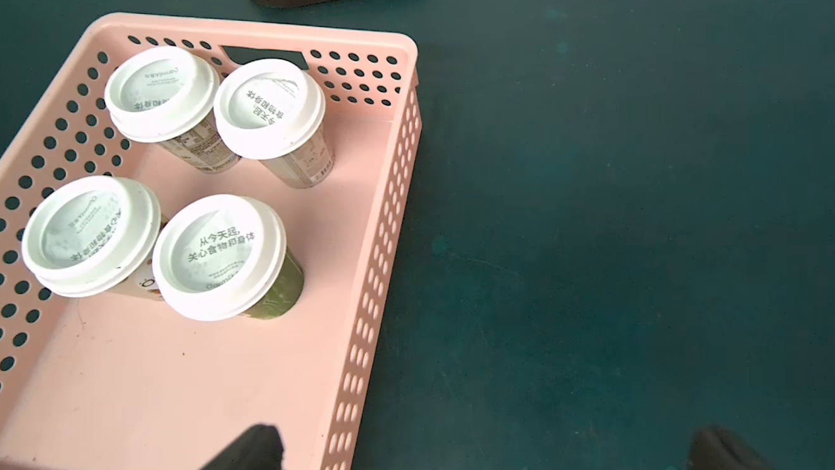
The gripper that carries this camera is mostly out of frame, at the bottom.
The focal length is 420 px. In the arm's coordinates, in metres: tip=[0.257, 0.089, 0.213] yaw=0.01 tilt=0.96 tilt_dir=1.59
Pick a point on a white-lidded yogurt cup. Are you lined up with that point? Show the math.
White-lidded yogurt cup: at (269, 105)
Going straight down, the gripper lands at: (484, 455)
Error right in the picture ~ -0.152 m
Error up in the picture ~ 0.205 m
Picture right, in the arm's axes = (cos(yaw), sin(yaw)) = (cos(0.01), sin(0.01)) = (1.000, 0.010)
Picture up, in the arm's axes = (-sin(yaw), cos(yaw)) = (-0.010, 1.000)
Move = error right * picture right + error up * picture up = -0.152 * (1.000, 0.010) + 0.205 * (-0.010, 1.000) = (-0.154, 0.203) m
Goal = tip + move = (0.257, 0.089) + (-0.154, 0.203) = (0.103, 0.292) m
Distance to move = sqrt((-0.154)**2 + 0.203**2) = 0.255 m
Lined up (within 0.02 m)? 0.255 >= 0.02, so no
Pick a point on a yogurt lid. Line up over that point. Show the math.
Yogurt lid: at (93, 229)
Going straight down, the gripper lands at: (484, 455)
Error right in the picture ~ -0.246 m
Error up in the picture ~ 0.115 m
Picture right, in the arm's axes = (cos(yaw), sin(yaw)) = (cos(0.01), sin(0.01)) = (1.000, 0.010)
Picture up, in the arm's axes = (-sin(yaw), cos(yaw)) = (-0.010, 1.000)
Move = error right * picture right + error up * picture up = -0.246 * (1.000, 0.010) + 0.115 * (-0.010, 1.000) = (-0.247, 0.113) m
Goal = tip + move = (0.257, 0.089) + (-0.247, 0.113) = (0.010, 0.202) m
Distance to move = sqrt((-0.247)**2 + 0.113**2) = 0.272 m
Already lined up (within 0.02 m)? 0.272 >= 0.02, so no
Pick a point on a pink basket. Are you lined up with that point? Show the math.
Pink basket: at (46, 410)
Going straight down, the gripper lands at: (484, 455)
Error right in the picture ~ -0.297 m
Error up in the picture ~ 0.023 m
Picture right, in the arm's axes = (cos(yaw), sin(yaw)) = (cos(0.01), sin(0.01)) = (1.000, 0.010)
Picture up, in the arm's axes = (-sin(yaw), cos(yaw)) = (-0.010, 1.000)
Move = error right * picture right + error up * picture up = -0.297 * (1.000, 0.010) + 0.023 * (-0.010, 1.000) = (-0.297, 0.020) m
Goal = tip + move = (0.257, 0.089) + (-0.297, 0.020) = (-0.040, 0.109) m
Distance to move = sqrt((-0.297)**2 + 0.020**2) = 0.298 m
Lined up (within 0.02 m)? 0.298 >= 0.02, so no
